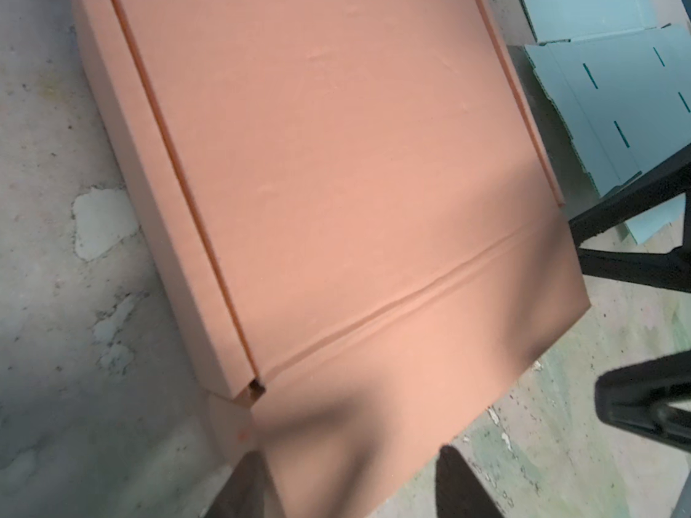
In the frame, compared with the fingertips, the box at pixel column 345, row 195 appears higher.
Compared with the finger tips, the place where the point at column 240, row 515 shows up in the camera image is lower.
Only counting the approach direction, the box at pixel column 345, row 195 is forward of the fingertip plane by 1.9 in.
